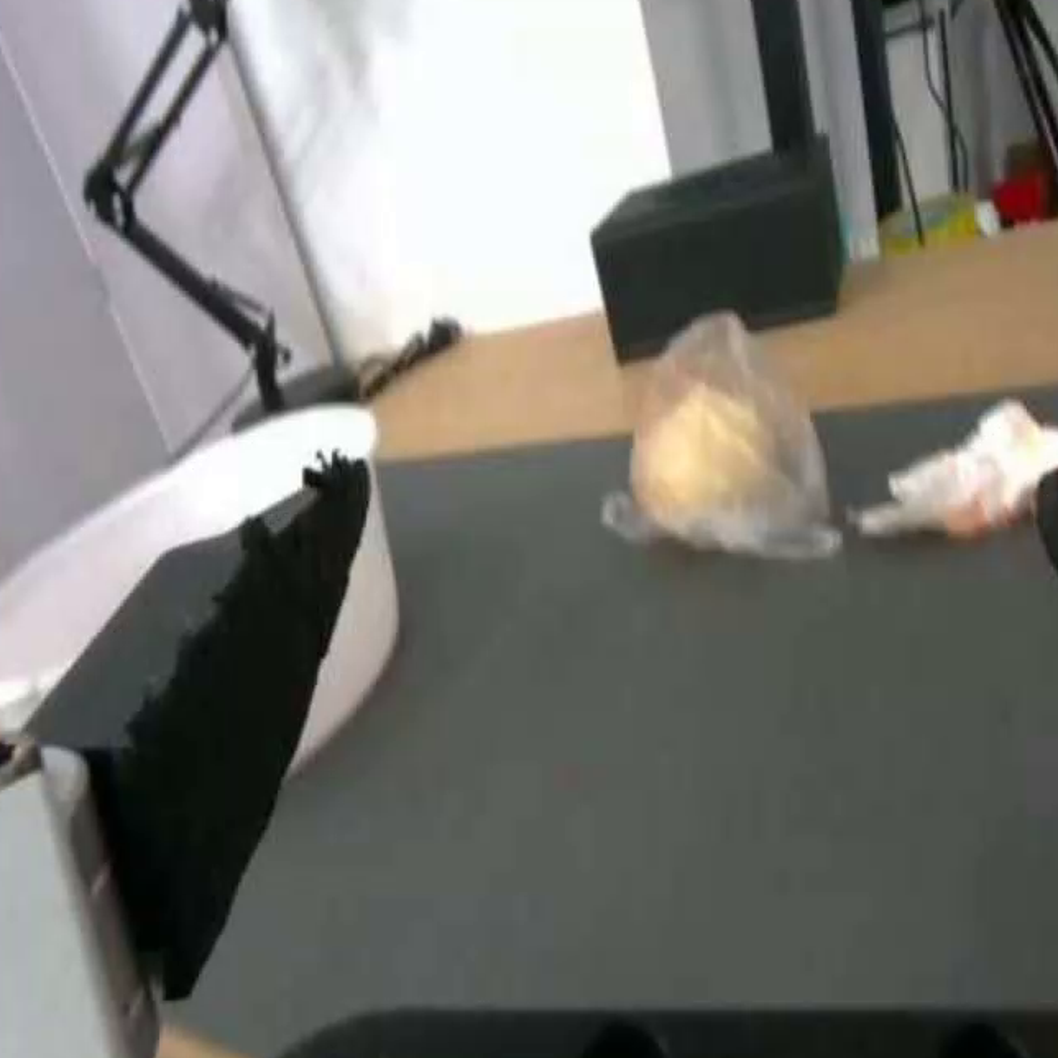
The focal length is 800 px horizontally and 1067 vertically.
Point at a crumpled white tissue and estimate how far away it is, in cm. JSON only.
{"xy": [994, 470], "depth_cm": 38.4}
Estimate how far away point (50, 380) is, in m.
1.15
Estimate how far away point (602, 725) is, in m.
0.36
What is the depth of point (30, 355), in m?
1.13
